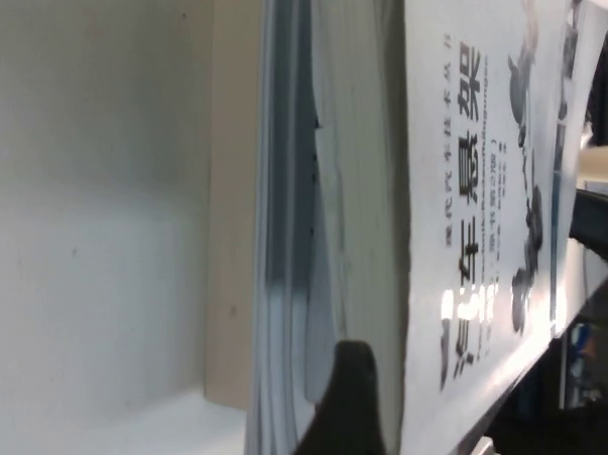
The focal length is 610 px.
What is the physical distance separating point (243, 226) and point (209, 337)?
1.99 inches

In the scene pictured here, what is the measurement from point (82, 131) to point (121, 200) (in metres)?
0.028

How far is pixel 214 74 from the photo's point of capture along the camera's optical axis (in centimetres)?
26.6

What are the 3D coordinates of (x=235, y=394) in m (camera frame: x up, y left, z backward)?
(-0.071, 0.029, -0.258)

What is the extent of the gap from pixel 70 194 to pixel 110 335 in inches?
2.06

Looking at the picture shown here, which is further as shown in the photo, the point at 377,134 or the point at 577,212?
the point at 577,212

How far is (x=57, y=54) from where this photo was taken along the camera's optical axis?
202mm

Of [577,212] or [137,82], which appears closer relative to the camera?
[137,82]

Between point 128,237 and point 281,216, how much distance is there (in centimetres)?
5.7

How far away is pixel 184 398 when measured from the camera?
0.250m

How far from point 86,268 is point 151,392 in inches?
2.27

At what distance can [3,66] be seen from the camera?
186 mm

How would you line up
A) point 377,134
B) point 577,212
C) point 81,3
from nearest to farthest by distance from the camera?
point 377,134 < point 81,3 < point 577,212

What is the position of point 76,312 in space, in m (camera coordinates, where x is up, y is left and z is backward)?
(-0.029, 0.077, -0.206)

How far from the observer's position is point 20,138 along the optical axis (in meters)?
0.191

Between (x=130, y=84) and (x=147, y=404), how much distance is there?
12.1 centimetres

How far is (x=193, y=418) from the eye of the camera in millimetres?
254

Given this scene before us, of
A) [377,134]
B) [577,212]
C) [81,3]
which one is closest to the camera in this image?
[377,134]

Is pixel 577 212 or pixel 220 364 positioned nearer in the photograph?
pixel 220 364

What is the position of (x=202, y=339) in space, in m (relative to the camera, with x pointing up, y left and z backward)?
(-0.048, 0.043, -0.259)

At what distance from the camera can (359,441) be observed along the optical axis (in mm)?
77

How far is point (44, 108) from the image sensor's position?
0.198m

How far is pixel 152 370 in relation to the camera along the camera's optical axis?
0.772 ft
